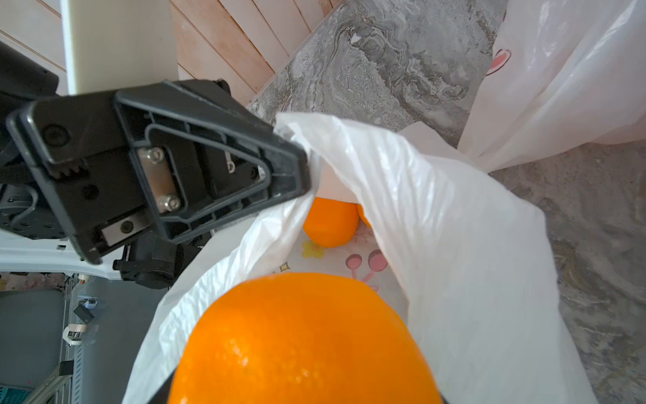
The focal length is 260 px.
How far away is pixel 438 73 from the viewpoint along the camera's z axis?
1.225ft

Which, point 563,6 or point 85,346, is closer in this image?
point 563,6

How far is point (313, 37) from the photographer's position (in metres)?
0.529

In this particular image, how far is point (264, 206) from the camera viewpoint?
0.094 meters

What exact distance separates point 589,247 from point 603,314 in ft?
0.166

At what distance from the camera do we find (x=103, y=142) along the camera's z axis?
0.089 m

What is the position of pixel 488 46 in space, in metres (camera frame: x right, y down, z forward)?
(0.208, -0.184, 0.352)

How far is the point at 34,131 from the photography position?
0.243ft

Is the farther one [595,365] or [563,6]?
[595,365]

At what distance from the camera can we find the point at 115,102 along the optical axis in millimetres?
88

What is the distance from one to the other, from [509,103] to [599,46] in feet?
0.160

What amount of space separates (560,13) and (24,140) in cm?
28.1

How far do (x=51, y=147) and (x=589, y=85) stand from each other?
11.20 inches

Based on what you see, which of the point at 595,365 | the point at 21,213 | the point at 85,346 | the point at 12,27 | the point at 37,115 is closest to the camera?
the point at 37,115

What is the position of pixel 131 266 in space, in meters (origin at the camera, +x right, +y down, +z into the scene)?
(-0.243, 0.076, 0.308)

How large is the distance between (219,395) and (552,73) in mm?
248

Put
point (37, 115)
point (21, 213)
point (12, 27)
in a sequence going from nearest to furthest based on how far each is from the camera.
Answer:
point (37, 115) < point (21, 213) < point (12, 27)

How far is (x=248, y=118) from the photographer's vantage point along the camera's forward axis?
3.72 inches

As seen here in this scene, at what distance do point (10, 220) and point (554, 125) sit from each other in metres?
0.402

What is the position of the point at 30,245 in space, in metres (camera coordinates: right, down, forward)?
(-0.326, 0.045, 0.259)

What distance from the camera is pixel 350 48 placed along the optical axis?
0.470 metres

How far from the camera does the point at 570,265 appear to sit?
0.828ft

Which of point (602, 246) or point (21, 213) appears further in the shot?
point (602, 246)
